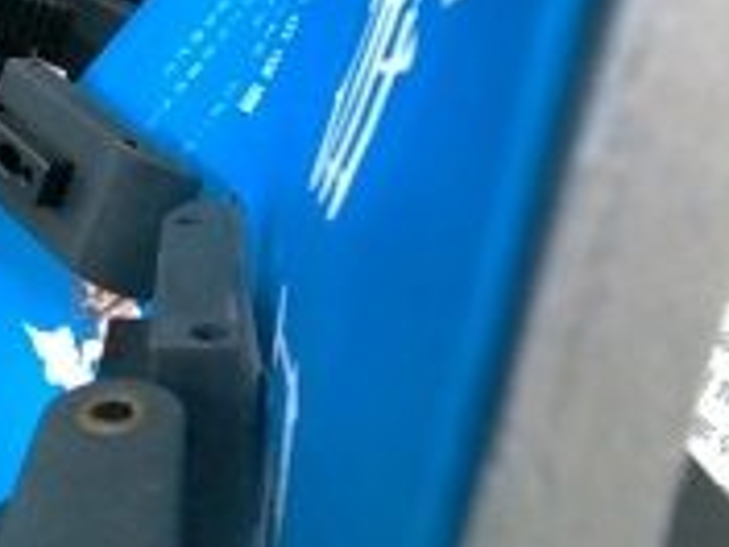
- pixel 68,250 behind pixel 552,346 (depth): 8.3 centimetres
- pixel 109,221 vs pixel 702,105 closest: pixel 702,105
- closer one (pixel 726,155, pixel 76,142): pixel 726,155
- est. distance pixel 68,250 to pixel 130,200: 1.3 centimetres
